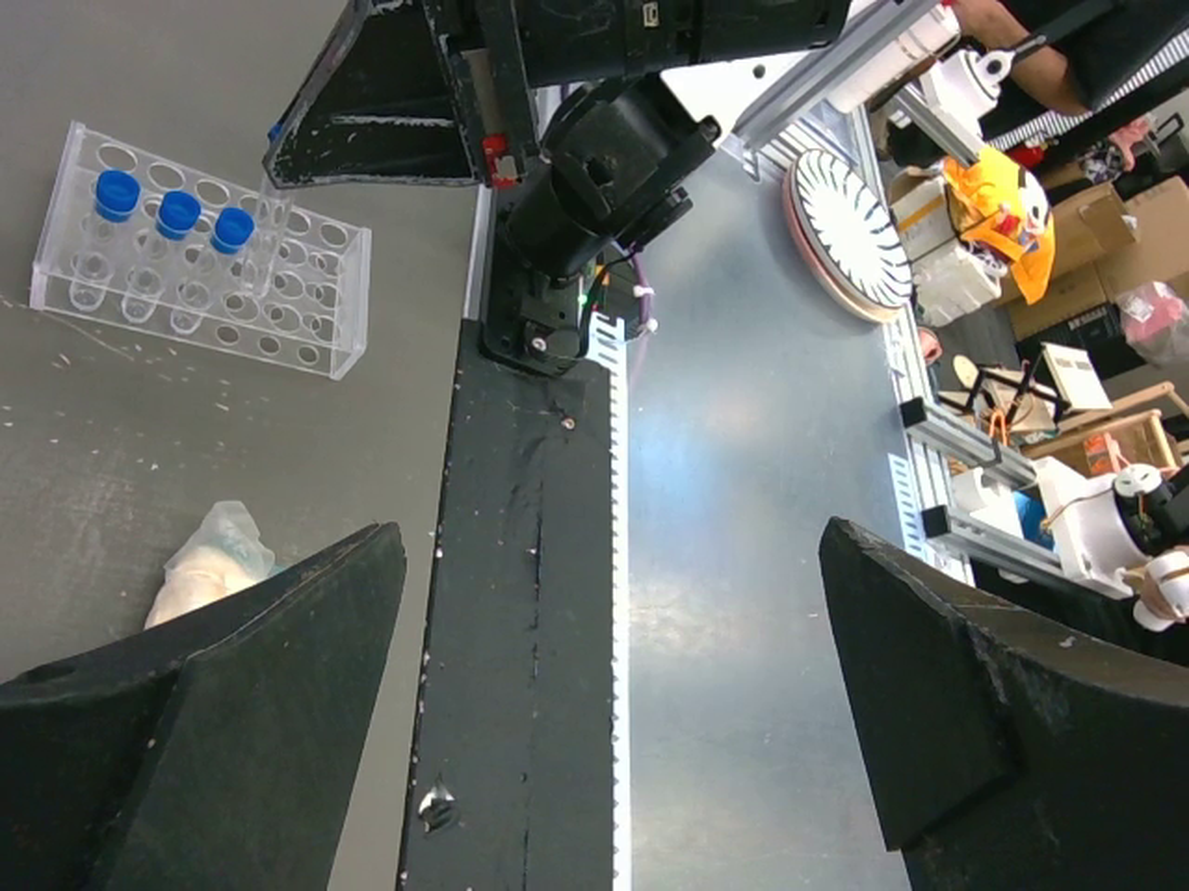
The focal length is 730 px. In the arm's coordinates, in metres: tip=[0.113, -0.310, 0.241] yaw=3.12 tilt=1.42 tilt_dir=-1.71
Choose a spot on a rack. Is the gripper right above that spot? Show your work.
Rack: pixel (279, 279)
Spot straight below the gripper: (296, 698)
Gap right in the image ~ -0.053 m
Gap up in the image ~ 0.203 m
Image right, in the arm's axes = (cos(yaw), sin(yaw)) = (cos(3.12), sin(3.12)) = (-1.000, 0.022)
Image up, in the arm's axes = (-sin(yaw), cos(yaw)) = (-0.022, -1.000)
Move = gap right * image right + gap up * image up = -0.053 * (-1.000, 0.022) + 0.203 * (-0.022, -1.000) = (0.049, -0.204) m
Target = tip + move = (0.113, -0.310) + (0.049, -0.204) = (0.162, -0.514) m
Length of the move = sqrt(0.049**2 + (-0.204)**2) = 0.210 m
Lined up (within 0.02 m)? 0.210 >= 0.02, so no
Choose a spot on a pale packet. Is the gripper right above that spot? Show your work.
Pale packet: pixel (207, 559)
Spot straight below the gripper: (296, 698)
Gap right in the image ~ -0.052 m
Gap up in the image ~ 0.044 m
Image right, in the arm's axes = (cos(yaw), sin(yaw)) = (cos(3.12), sin(3.12)) = (-1.000, 0.022)
Image up, in the arm's axes = (-sin(yaw), cos(yaw)) = (-0.022, -1.000)
Move = gap right * image right + gap up * image up = -0.052 * (-1.000, 0.022) + 0.044 * (-0.022, -1.000) = (0.051, -0.045) m
Target = tip + move = (0.113, -0.310) + (0.051, -0.045) = (0.164, -0.355) m
Length of the move = sqrt(0.051**2 + (-0.045)**2) = 0.068 m
Lined up (within 0.02 m)? 0.068 >= 0.02, so no
